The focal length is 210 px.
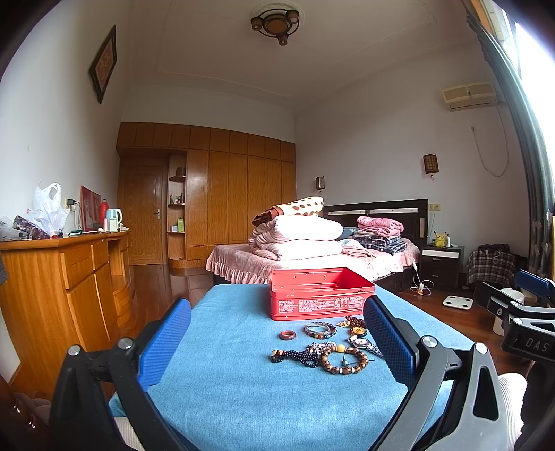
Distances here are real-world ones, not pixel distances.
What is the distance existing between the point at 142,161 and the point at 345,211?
150.17 inches

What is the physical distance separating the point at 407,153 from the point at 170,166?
12.643 feet

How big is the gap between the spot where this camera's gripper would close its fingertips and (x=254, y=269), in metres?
1.49

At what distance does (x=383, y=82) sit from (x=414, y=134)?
1124mm

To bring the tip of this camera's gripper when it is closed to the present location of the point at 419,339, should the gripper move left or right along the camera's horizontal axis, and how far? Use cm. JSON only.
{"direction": "right", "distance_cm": 5.7}

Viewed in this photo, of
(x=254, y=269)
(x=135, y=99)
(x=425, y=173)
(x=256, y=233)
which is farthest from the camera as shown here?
(x=135, y=99)

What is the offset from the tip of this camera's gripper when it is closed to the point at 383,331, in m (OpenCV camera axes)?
(0.049, 0.009, -0.048)

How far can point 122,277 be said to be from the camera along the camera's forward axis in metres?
1.55

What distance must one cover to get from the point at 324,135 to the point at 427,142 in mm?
2052

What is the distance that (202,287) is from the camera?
101.93 inches

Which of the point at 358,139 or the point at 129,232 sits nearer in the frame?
the point at 129,232

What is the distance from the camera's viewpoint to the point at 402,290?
1946 mm

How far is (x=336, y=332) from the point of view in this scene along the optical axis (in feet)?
1.21

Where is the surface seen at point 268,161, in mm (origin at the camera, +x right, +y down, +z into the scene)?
(-176, -1495, 4106)

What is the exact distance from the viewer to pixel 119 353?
0.06 meters

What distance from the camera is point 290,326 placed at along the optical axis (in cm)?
41.8

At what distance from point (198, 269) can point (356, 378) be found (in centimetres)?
356.2

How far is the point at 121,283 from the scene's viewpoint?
1391mm

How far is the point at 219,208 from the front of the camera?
3.65 meters

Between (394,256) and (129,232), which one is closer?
(394,256)

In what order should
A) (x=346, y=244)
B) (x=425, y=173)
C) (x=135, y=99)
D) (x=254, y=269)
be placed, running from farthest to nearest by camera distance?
(x=135, y=99)
(x=425, y=173)
(x=346, y=244)
(x=254, y=269)

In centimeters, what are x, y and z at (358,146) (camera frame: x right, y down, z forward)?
(131.5, -145.6, 305.5)

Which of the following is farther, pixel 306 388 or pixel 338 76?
pixel 338 76

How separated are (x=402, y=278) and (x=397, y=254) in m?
0.28

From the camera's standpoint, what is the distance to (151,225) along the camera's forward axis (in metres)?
3.49

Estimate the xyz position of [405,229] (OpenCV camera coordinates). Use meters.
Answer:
(1.680, -0.095, 2.439)

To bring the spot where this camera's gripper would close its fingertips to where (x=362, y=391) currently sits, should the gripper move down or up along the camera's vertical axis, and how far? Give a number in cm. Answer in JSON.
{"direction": "down", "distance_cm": 16.6}
